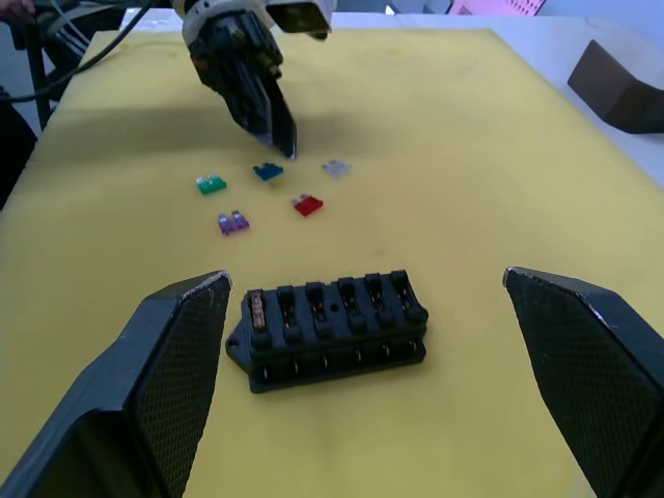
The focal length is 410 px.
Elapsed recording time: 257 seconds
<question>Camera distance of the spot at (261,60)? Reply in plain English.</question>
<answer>The spot at (261,60) sits about 12.2 inches away.</answer>
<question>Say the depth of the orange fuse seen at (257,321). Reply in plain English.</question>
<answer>8.1 inches from the camera.</answer>
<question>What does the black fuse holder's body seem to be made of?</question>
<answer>It seems to be made of black plastic.</answer>
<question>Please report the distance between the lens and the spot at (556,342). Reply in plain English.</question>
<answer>About 3.2 inches.</answer>
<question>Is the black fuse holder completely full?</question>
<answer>No, most of its slots are empty.</answer>
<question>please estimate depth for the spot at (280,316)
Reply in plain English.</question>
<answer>Close to 8.4 inches.</answer>
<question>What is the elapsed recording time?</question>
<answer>257 seconds</answer>
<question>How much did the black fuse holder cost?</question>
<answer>The photo can't show what the fuse holder cost.</answer>
